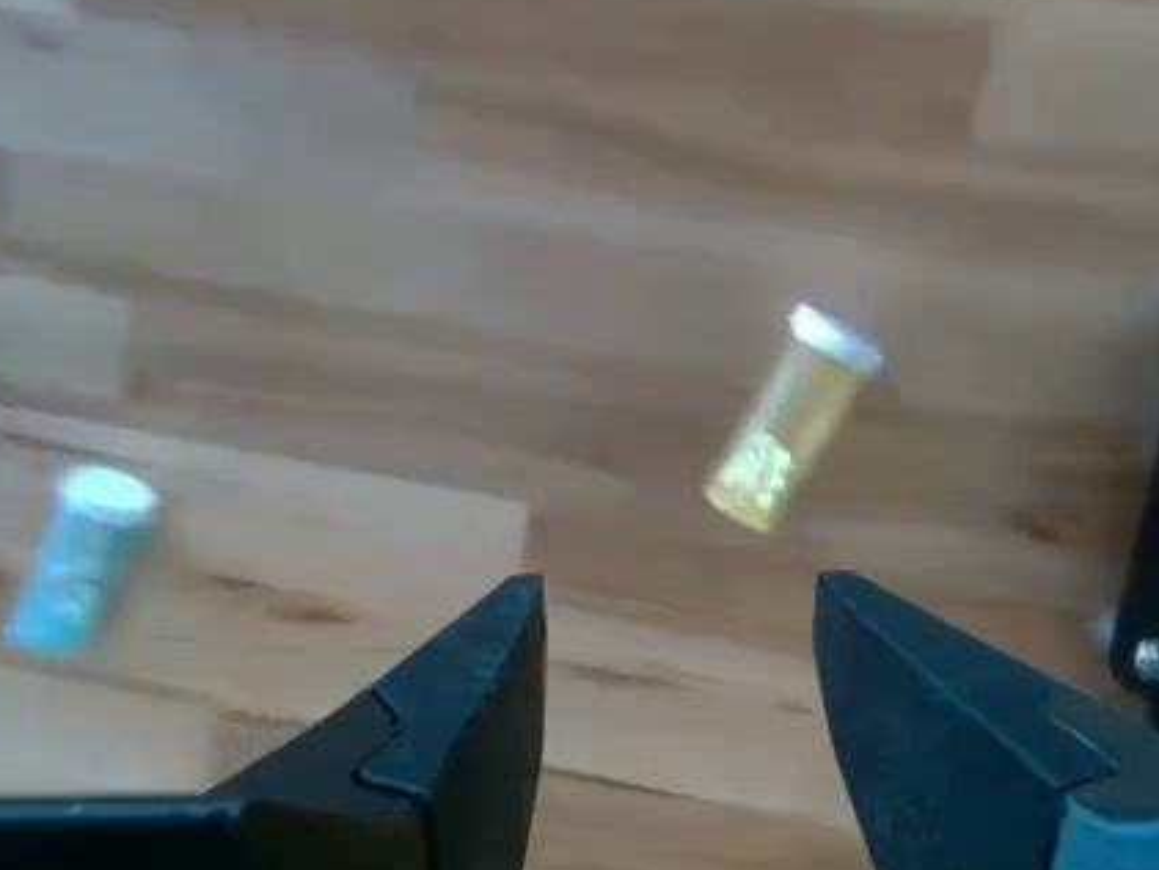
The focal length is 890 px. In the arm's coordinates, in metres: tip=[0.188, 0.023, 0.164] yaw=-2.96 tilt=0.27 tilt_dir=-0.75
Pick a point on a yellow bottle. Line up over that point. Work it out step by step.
Yellow bottle: at (832, 359)
Spot straight below the gripper: (738, 433)
Gap right in the image ≈ 0.029 m
Gap up in the image ≈ 0.024 m
Image right, in the arm's axes = (cos(yaw), sin(yaw)) = (cos(-2.96), sin(-2.96)) = (-0.984, -0.181)
Image up, in the arm's axes = (-sin(yaw), cos(yaw)) = (0.181, -0.984)
Move = gap right × image right + gap up × image up = 0.029 × (-0.984, -0.181) + 0.024 × (0.181, -0.984) = (-0.024, -0.029) m
Goal = tip + move = (0.188, 0.023) + (-0.024, -0.029) = (0.164, -0.006) m
Distance to move = √((-0.024)² + (-0.029)²) = 0.038 m
Lined up before the move (within 0.02 m)? 0.038 ≥ 0.02, so no
